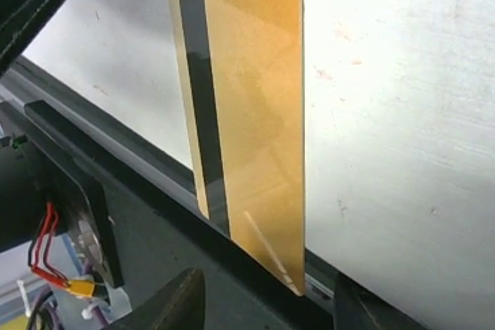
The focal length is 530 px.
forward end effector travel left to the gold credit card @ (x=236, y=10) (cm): 3
